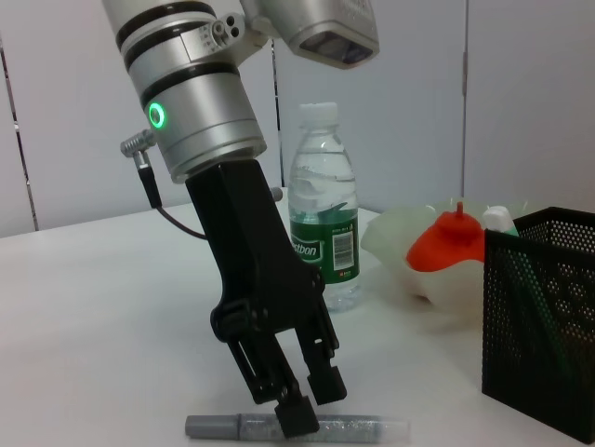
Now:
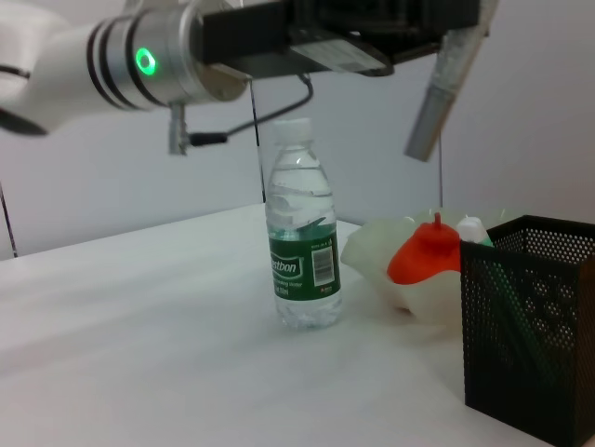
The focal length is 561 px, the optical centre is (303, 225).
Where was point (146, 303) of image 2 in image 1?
[166, 280]
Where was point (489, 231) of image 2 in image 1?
[515, 221]
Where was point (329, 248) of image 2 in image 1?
[350, 233]
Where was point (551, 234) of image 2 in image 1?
[577, 226]
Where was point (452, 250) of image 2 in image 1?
[473, 239]
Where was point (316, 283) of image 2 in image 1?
[335, 267]
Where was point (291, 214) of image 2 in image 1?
[314, 197]
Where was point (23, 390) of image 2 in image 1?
[46, 360]
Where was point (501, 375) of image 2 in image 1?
[520, 365]
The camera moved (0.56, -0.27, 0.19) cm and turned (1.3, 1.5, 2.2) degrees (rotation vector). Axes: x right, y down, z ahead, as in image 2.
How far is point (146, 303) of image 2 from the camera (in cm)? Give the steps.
In image 1: (166, 280)
Lens distortion: small
Corrected for the turn = (166, 280) rotated by (-1.3, -1.5, -2.2) degrees = (152, 299)
Disparity in x = 152 − 146 = 6 px, too small to triangulate
Depth by eye ≈ 58.4 cm
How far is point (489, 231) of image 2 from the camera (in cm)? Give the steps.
In image 1: (515, 221)
Lens distortion: small
Corrected for the turn = (515, 221) rotated by (-1.3, -1.5, -2.2) degrees = (498, 226)
Disparity in x = 498 − 489 = 9 px, too small to triangulate
Depth by eye ≈ 34.8 cm
